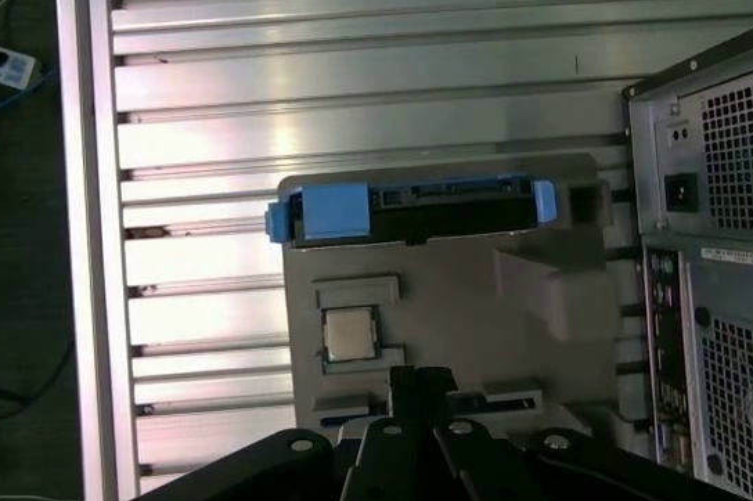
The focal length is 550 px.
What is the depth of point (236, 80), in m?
0.38
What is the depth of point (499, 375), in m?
0.37
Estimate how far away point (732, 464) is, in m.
0.29
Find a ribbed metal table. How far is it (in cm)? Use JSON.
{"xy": [359, 8], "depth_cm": 38.6}
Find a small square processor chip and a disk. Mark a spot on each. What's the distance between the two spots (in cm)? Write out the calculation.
Small square processor chip: at (346, 332), depth ≈ 35.8 cm
Disk: at (413, 211), depth ≈ 22.3 cm
Difference across the image ≈ 9.4 cm
Depth difference = 35.8 − 22.3 = 13.5 cm
Straight-line distance = √(difference across the image² + depth difference²) = √(9.4² + 13.5²) = 16.5 cm
